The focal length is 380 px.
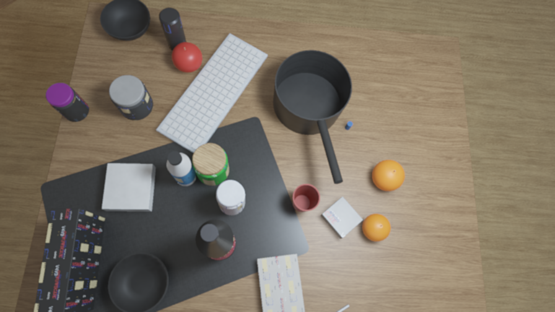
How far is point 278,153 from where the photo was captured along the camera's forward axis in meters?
1.027

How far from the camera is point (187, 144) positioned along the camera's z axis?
0.993 m

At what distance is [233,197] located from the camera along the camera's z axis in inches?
33.54

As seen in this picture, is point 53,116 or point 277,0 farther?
point 277,0

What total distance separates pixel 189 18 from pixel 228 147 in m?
0.423

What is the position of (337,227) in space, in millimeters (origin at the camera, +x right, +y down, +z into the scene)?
(152, 180, 954)

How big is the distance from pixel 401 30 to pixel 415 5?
7.37 inches

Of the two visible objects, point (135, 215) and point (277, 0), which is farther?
point (277, 0)

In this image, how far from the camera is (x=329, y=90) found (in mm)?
1091

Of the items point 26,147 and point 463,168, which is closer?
point 463,168

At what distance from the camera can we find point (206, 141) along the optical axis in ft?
3.300

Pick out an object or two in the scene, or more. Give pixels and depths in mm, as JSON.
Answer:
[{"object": "pot", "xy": [313, 97], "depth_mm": 1080}, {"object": "box", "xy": [70, 262], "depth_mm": 760}, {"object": "jar", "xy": [67, 102], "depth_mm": 913}, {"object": "bottle", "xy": [215, 239], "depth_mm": 675}]

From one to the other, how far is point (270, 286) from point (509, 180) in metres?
1.500

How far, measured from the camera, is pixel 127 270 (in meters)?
0.899

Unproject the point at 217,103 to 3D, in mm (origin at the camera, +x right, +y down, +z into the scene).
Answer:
(-163, -143, 1034)

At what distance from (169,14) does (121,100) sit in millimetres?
254

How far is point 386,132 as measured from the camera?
1.071 m

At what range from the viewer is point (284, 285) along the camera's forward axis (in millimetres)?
903
